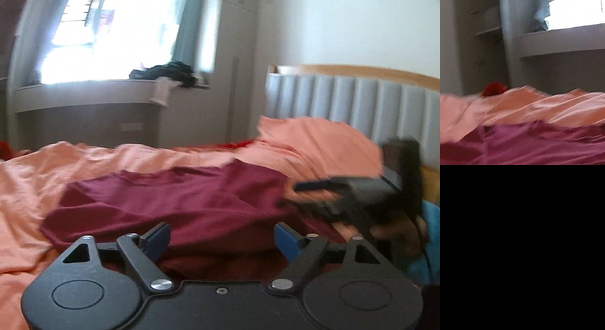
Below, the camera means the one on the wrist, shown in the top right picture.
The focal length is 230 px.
**i need the depth for the built-in ledge at <594, 38>
Measure in centimeters.**
172 centimeters.

**i need the depth for the open wardrobe at <485, 11>
Measure in centimeters.**
251 centimeters.

**i need the depth for the point at <469, 164>
Measure in centimeters.**
34 centimeters.

